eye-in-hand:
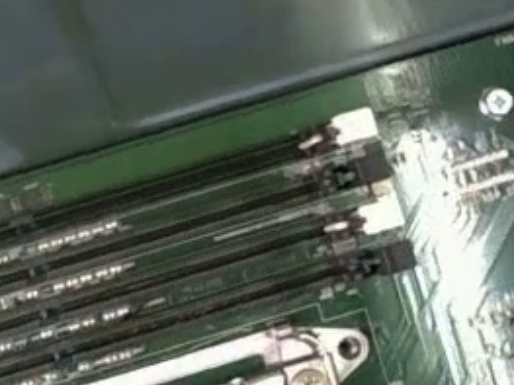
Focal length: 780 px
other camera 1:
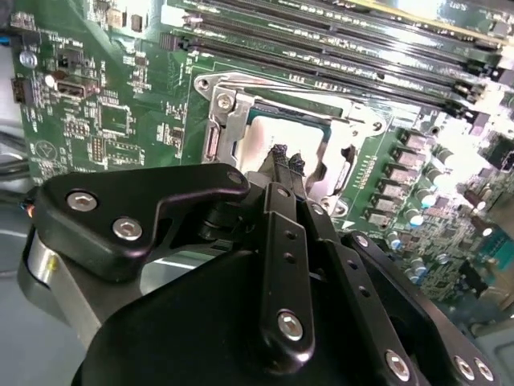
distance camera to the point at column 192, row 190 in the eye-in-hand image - 18.4 cm
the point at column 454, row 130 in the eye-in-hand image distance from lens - 19.6 cm
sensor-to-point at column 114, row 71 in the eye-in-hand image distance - 12.8 cm
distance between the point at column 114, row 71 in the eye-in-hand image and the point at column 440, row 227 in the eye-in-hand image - 9.9 cm
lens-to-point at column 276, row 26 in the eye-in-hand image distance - 13.2 cm
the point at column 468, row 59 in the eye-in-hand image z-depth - 19.8 cm
